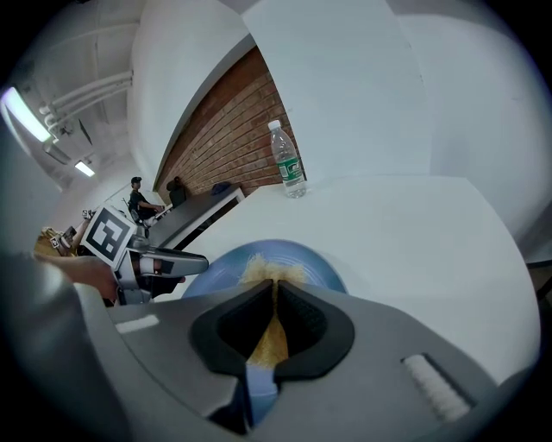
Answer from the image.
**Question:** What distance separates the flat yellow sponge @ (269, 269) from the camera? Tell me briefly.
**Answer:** 4.9 in.

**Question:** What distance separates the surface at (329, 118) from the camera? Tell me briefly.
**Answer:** 12.5 in.

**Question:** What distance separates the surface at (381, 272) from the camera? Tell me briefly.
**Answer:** 5.3 in.

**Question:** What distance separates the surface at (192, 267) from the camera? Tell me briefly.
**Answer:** 7.1 in.

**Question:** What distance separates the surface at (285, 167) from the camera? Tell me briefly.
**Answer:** 13.7 in.

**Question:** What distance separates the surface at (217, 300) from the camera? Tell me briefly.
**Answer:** 2.4 in.

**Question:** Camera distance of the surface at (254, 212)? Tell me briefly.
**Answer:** Roughly 16.7 in.

